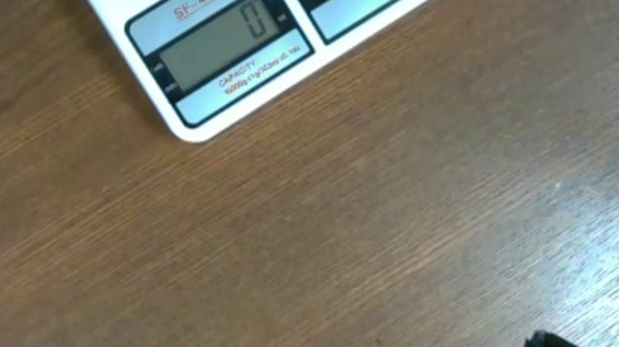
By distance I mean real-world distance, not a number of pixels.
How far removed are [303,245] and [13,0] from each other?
0.590 ft

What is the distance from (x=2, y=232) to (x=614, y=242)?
0.962ft

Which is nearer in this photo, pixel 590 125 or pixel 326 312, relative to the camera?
pixel 326 312

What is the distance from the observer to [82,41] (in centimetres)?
27.3

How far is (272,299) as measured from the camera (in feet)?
0.937

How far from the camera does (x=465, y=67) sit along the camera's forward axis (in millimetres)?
303

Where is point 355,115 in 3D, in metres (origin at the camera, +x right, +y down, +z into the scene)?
(0.022, -0.028, 0.294)

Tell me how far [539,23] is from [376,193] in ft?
0.390

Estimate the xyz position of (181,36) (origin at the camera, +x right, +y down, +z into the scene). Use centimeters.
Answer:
(-5.7, -6.1, 26.1)

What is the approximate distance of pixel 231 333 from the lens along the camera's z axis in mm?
282

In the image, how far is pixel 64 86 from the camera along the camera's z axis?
0.271 m

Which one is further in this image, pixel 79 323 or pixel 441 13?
pixel 441 13

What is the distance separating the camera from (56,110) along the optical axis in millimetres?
271

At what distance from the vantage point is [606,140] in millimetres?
314

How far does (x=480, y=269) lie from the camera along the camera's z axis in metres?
0.302

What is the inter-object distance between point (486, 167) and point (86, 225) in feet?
0.632

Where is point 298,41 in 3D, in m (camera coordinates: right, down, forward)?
(-0.006, -0.060, 0.273)

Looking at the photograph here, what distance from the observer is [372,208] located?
0.294 metres

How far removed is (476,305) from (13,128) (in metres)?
0.235

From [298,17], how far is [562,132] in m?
0.143

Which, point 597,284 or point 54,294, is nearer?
point 54,294
